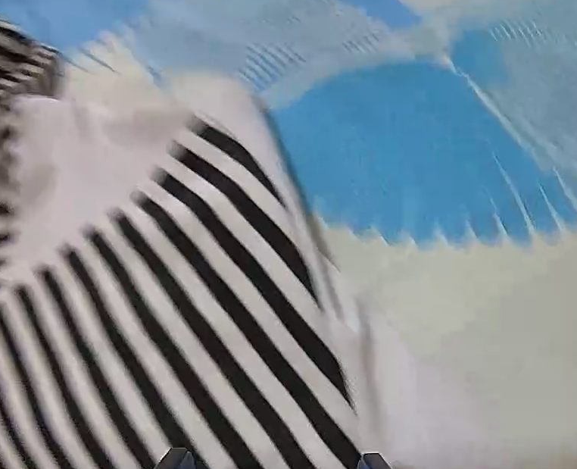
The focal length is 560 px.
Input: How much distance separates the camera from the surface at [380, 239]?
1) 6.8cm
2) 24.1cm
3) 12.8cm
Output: 2) 24.1cm
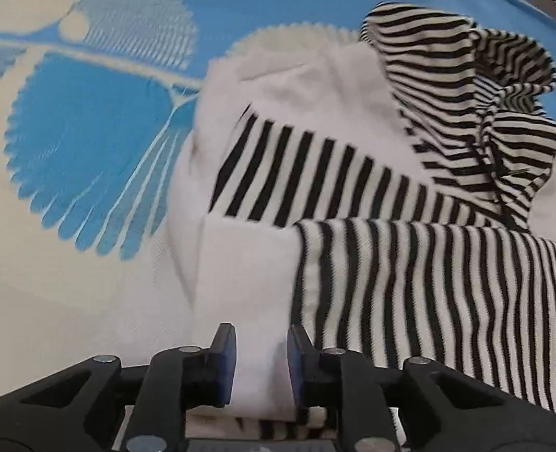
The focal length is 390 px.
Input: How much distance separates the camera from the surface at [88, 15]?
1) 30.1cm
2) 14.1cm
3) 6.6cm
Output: 1) 30.1cm
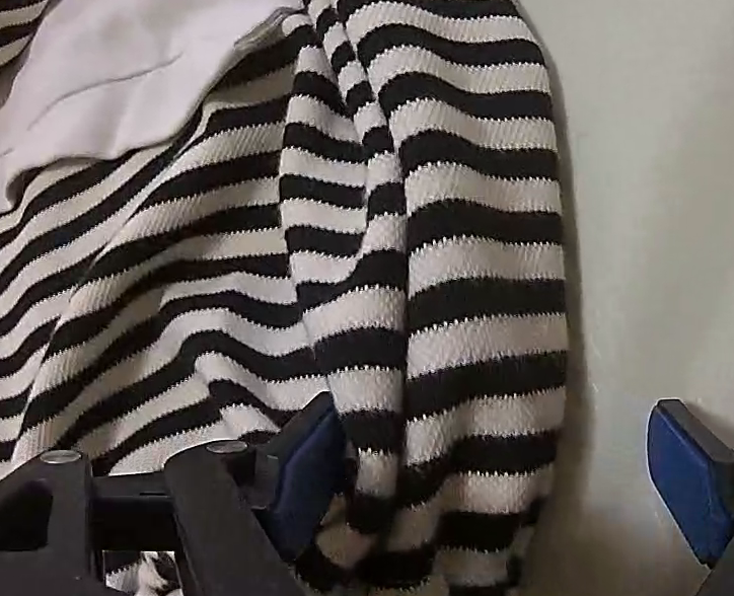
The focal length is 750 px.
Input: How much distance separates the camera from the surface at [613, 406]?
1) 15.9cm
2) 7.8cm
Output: 1) 15.9cm
